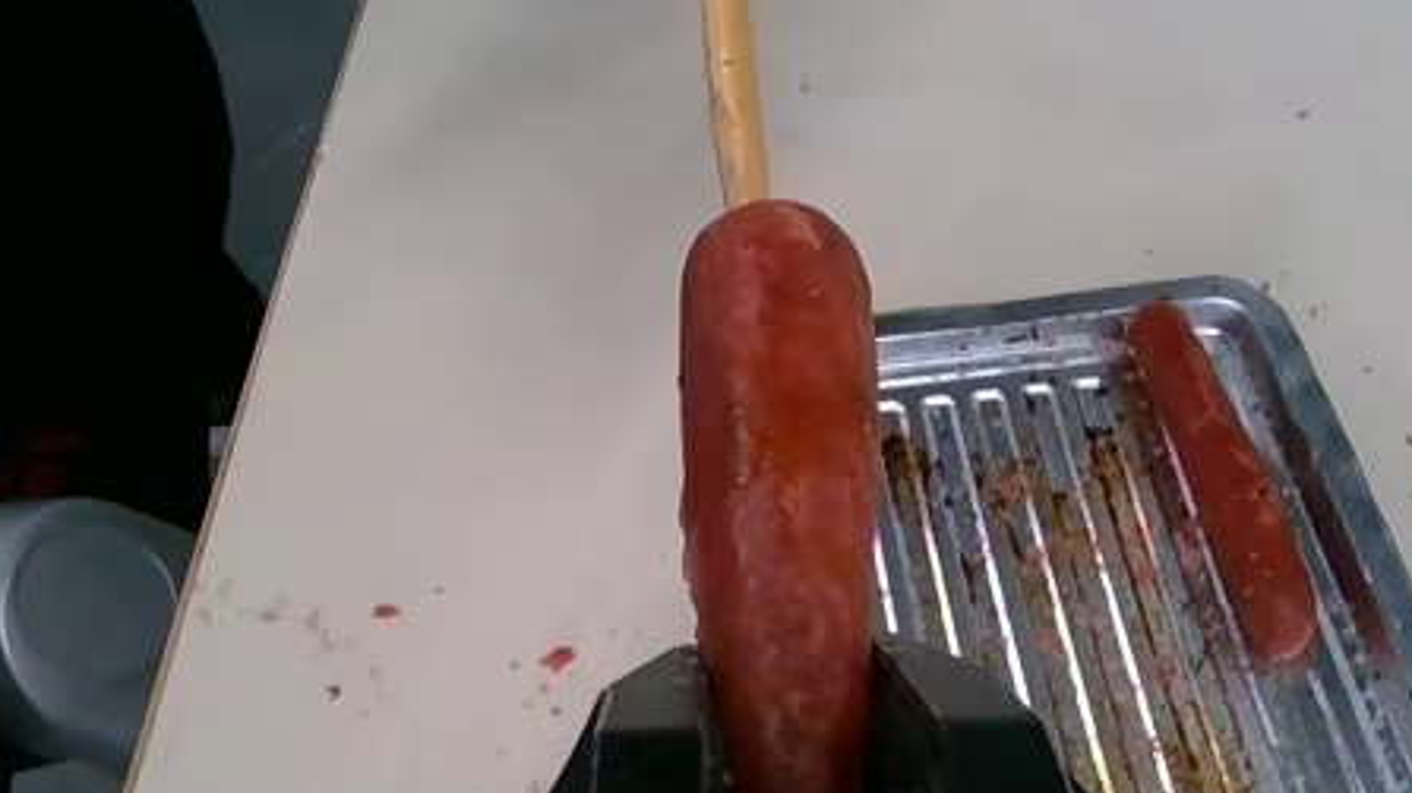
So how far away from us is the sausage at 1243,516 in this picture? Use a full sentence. The camera is separated from the sausage at 1243,516 by 26 cm.
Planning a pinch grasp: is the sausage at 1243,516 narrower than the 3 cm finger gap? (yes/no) Yes
